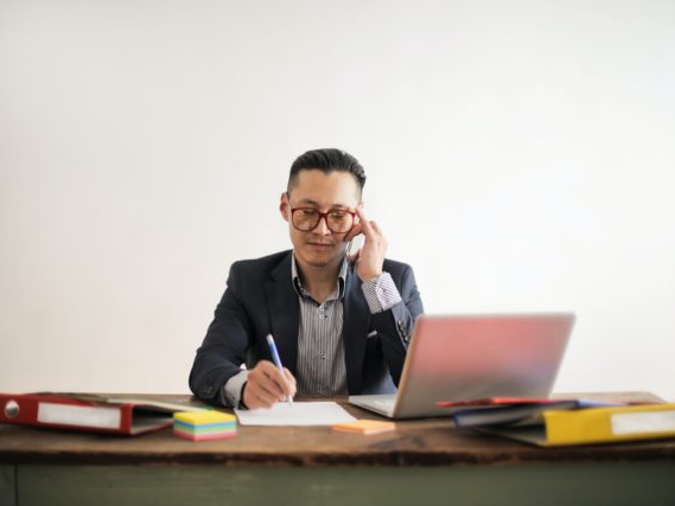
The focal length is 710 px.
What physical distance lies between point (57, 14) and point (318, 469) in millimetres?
2712

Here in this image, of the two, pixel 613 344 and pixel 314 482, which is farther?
pixel 613 344

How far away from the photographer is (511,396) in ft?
4.48

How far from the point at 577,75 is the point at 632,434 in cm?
243

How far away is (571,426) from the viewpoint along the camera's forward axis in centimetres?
108

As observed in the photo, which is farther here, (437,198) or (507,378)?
(437,198)

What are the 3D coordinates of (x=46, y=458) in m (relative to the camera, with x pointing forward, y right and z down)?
(1.03, -0.42, 0.30)

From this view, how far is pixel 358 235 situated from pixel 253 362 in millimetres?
492

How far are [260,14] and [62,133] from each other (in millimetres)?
1005

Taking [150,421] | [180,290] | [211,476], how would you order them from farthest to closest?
1. [180,290]
2. [150,421]
3. [211,476]

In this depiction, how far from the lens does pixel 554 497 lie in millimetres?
1084

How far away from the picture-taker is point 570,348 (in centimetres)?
320

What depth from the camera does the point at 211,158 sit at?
3088 millimetres

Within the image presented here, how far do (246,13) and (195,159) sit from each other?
681 mm

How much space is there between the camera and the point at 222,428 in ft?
3.82

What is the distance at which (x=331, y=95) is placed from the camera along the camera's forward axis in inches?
123

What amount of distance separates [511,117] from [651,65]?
69 cm

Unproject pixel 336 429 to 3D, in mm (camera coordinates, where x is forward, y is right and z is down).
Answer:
(1227, -2, 307)

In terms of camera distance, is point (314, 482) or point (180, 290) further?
point (180, 290)

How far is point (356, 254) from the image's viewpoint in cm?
208

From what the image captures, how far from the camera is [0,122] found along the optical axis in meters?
3.07

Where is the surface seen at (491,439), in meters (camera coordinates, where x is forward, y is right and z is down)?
(1.15, 0.25, 0.31)

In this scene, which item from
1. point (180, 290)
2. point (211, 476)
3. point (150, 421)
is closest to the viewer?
point (211, 476)
